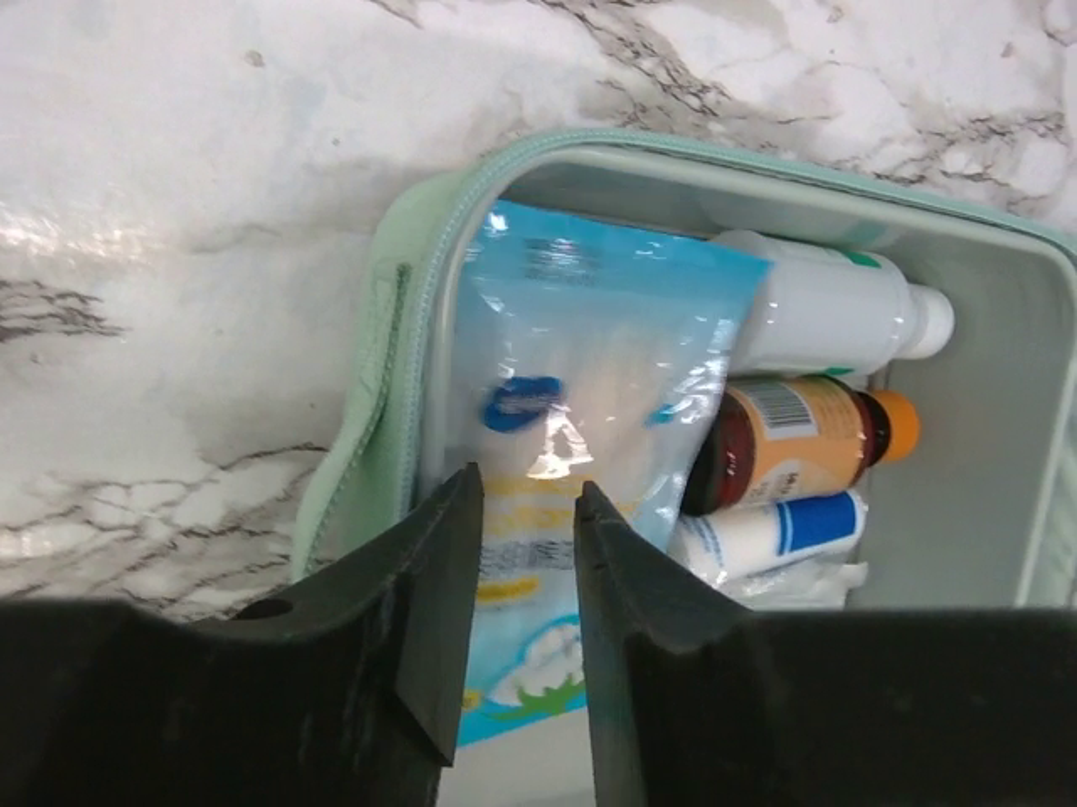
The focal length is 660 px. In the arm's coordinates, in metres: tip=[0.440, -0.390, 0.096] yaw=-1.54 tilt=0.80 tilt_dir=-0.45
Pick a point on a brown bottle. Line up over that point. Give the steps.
Brown bottle: pixel (791, 448)
Going straight down, the gripper lands at: (485, 473)
Gap right in the picture ≈ 0.104 m
Gap up in the picture ≈ -0.005 m (as if seen from straight overhead; perspective puts the point's pixel above the landing spot)
Picture right, in the arm's axes = (cos(yaw), sin(yaw)) = (cos(-1.54), sin(-1.54)) = (0.031, -1.000)
Picture up, in the arm's axes = (-sin(yaw), cos(yaw)) = (1.000, 0.031)
Move = gap right × picture right + gap up × picture up = 0.104 × (0.031, -1.000) + (-0.005) × (1.000, 0.031) = (-0.002, -0.104) m
New position = tip + move = (0.440, -0.390) + (-0.002, -0.104) = (0.438, -0.494) m
Distance to move = √((-0.002)² + (-0.104)²) = 0.104 m
Lined up already (within 0.02 m)? 0.104 ≥ 0.02, so no
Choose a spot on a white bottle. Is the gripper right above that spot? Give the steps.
White bottle: pixel (825, 303)
Going straight down, the gripper lands at: (485, 473)
Gap right in the picture ≈ 0.113 m
Gap up in the picture ≈ 0.042 m
Picture right, in the arm's axes = (cos(yaw), sin(yaw)) = (cos(-1.54), sin(-1.54)) = (0.031, -1.000)
Picture up, in the arm's axes = (-sin(yaw), cos(yaw)) = (1.000, 0.031)
Move = gap right × picture right + gap up × picture up = 0.113 × (0.031, -1.000) + 0.042 × (1.000, 0.031) = (0.046, -0.112) m
New position = tip + move = (0.440, -0.390) + (0.046, -0.112) = (0.486, -0.502) m
Distance to move = √(0.046² + (-0.112)²) = 0.121 m
Lined up (within 0.02 m)? 0.121 ≥ 0.02, so no
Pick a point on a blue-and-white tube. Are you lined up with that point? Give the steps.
Blue-and-white tube: pixel (774, 530)
Going straight down, the gripper lands at: (485, 473)
Gap right in the picture ≈ 0.115 m
Gap up in the picture ≈ -0.040 m
Picture right, in the arm's axes = (cos(yaw), sin(yaw)) = (cos(-1.54), sin(-1.54)) = (0.031, -1.000)
Picture up, in the arm's axes = (-sin(yaw), cos(yaw)) = (1.000, 0.031)
Move = gap right × picture right + gap up × picture up = 0.115 × (0.031, -1.000) + (-0.040) × (1.000, 0.031) = (-0.036, -0.116) m
New position = tip + move = (0.440, -0.390) + (-0.036, -0.116) = (0.404, -0.506) m
Distance to move = √((-0.036)² + (-0.116)²) = 0.121 m
Lined up (within 0.02 m)? 0.121 ≥ 0.02, so no
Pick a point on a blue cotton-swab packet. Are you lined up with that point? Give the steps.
Blue cotton-swab packet: pixel (572, 387)
Going straight down, the gripper lands at: (485, 473)
Gap right in the picture ≈ 0.025 m
Gap up in the picture ≈ 0.020 m
Picture right, in the arm's axes = (cos(yaw), sin(yaw)) = (cos(-1.54), sin(-1.54)) = (0.031, -1.000)
Picture up, in the arm's axes = (-sin(yaw), cos(yaw)) = (1.000, 0.031)
Move = gap right × picture right + gap up × picture up = 0.025 × (0.031, -1.000) + 0.020 × (1.000, 0.031) = (0.021, -0.024) m
New position = tip + move = (0.440, -0.390) + (0.021, -0.024) = (0.461, -0.414) m
Distance to move = √(0.021² + (-0.024)²) = 0.032 m
Lined up (within 0.02 m)? 0.032 ≥ 0.02, so no
